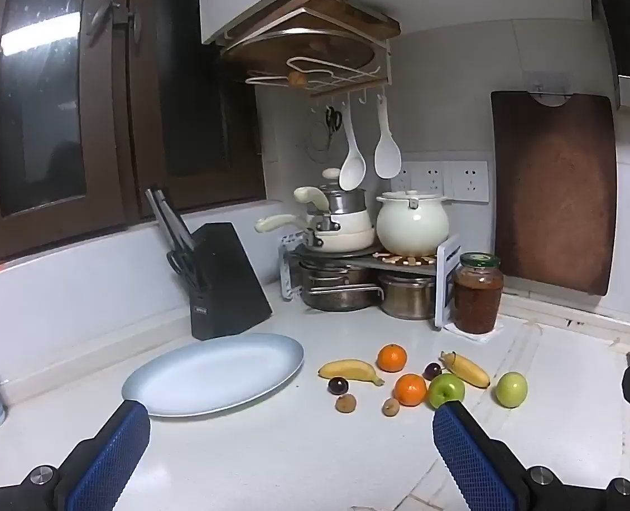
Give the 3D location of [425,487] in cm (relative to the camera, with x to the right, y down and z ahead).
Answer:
(12.1, 23.5, 28.4)

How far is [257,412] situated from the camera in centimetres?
43.7

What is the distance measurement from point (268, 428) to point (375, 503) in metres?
0.18

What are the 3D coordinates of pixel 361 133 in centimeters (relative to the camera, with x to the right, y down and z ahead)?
(11.1, -29.1, 77.2)

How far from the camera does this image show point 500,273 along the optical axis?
59.7 centimetres

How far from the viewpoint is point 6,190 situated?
17.59 inches

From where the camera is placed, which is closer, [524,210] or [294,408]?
[294,408]

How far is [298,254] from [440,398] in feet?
1.62

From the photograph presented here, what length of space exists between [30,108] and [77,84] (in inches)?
4.28

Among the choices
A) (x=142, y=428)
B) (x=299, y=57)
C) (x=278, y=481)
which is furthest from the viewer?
(x=299, y=57)

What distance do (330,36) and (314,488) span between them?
65.4 centimetres

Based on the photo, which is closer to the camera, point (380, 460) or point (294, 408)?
point (380, 460)

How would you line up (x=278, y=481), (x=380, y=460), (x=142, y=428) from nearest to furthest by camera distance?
(x=142, y=428) → (x=278, y=481) → (x=380, y=460)

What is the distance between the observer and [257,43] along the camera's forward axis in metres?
0.52

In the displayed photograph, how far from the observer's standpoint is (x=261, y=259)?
2.847 ft

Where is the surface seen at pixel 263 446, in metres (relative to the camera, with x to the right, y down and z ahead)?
(-0.061, 0.231, 0.367)

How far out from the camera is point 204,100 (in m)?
0.78

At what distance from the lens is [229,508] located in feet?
0.88

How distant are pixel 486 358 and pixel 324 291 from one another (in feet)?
1.18

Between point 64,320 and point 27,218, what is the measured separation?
8.50 inches

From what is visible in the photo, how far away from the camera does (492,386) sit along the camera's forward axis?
444mm

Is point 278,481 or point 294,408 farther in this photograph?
point 294,408

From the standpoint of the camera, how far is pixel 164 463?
0.33m
